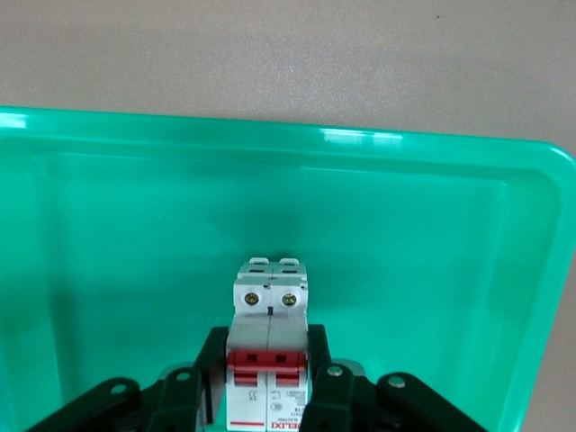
### Depth check: is the spot at pixel x=364, y=306 in front of the spot at pixel x=175, y=131 from the camera's point of view? (yes/no)
no

### Depth check: is the spot at pixel x=345, y=194 in front of the spot at pixel x=103, y=117 from the camera's point of view? (yes/no)
no

### How far is the spot at pixel x=50, y=59 from me, looking through this camera (centimeters)?
about 18.3 cm

### Estimate how far the spot at pixel x=311, y=49 lies from the spot at pixel x=50, y=59 in the physical scene. Give it in centimeters.
about 13.9 cm

